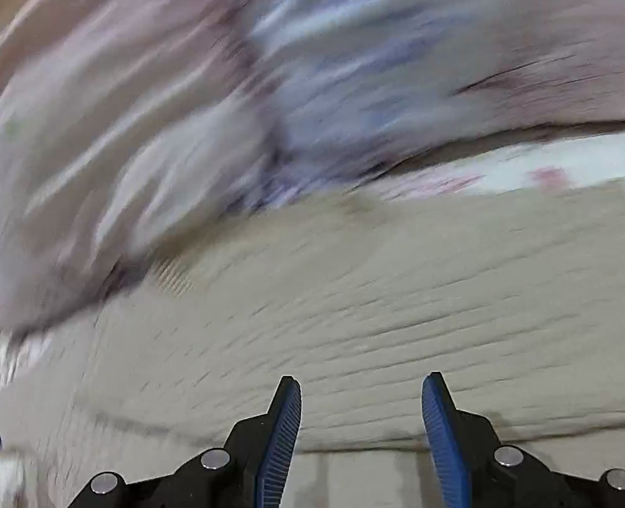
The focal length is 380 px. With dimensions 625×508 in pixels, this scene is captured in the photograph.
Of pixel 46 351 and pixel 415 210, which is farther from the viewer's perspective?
pixel 46 351

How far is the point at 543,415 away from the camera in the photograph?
126 millimetres

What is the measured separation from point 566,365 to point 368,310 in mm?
107

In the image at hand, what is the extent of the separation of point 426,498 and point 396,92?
241mm

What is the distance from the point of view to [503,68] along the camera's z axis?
21.3cm

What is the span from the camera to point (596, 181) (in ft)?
0.659

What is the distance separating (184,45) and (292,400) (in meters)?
0.273

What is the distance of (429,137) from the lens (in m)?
0.261

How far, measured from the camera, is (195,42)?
25.9 centimetres

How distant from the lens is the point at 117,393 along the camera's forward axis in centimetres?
25.0

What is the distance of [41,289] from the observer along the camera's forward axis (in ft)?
1.142

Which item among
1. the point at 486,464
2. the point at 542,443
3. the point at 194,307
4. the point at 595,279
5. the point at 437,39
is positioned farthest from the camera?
the point at 194,307

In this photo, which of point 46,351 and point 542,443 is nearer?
point 542,443

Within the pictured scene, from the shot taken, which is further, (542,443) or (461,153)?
(461,153)

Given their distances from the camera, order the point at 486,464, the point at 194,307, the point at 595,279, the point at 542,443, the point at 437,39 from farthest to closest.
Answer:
the point at 194,307, the point at 437,39, the point at 595,279, the point at 542,443, the point at 486,464

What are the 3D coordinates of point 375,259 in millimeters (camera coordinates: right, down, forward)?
(38, 3, 228)

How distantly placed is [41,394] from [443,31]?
1.599 feet

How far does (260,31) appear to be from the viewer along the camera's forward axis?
25.1cm

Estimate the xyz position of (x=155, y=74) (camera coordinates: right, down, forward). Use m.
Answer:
(-0.126, -0.142, 0.259)

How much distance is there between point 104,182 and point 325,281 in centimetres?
20.9

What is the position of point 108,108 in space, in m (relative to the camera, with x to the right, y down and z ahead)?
(-0.166, -0.118, 0.260)

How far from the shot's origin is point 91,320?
35.2 centimetres

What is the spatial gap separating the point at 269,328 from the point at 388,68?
0.612 feet
